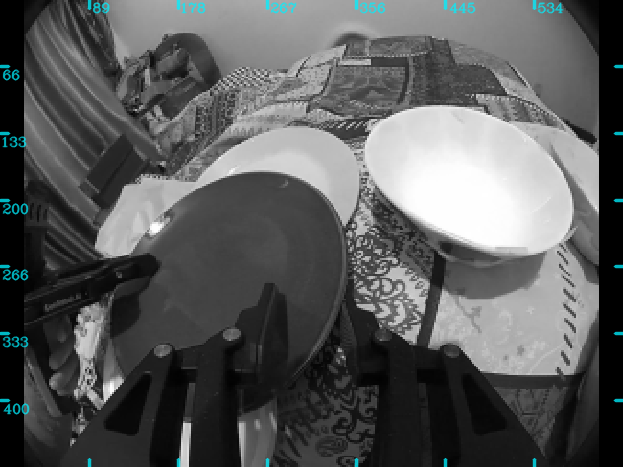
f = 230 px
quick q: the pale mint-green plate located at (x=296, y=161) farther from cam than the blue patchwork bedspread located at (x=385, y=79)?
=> no
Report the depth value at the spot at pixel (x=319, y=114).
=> The spot at pixel (x=319, y=114) sits about 359 mm away.
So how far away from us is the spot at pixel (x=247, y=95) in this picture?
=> Maybe 689 mm.
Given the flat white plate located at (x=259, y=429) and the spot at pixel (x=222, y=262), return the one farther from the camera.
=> Probably the spot at pixel (x=222, y=262).
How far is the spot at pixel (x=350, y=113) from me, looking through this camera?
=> The depth is 355 mm.
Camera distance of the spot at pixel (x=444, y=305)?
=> Looks like 104 mm.
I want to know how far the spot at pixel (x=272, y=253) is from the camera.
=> It's roughly 147 mm from the lens.
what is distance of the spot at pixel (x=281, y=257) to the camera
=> It's about 143 mm away.
